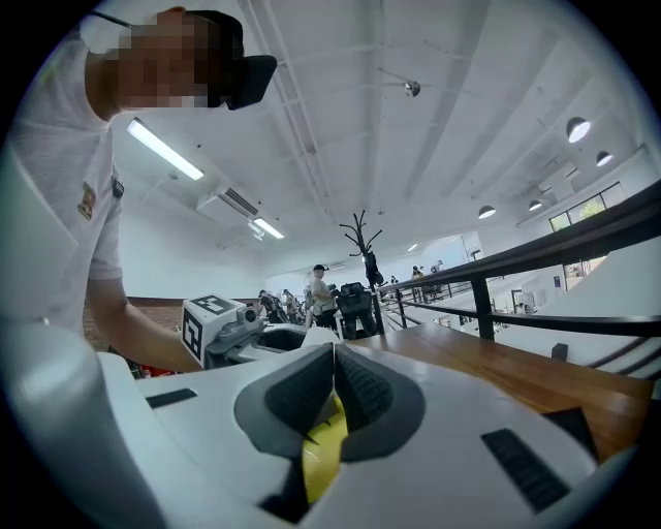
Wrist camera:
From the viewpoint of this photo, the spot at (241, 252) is 461 cm away.
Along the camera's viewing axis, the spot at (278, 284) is 530 cm out.
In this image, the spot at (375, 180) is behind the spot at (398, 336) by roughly 290 cm.
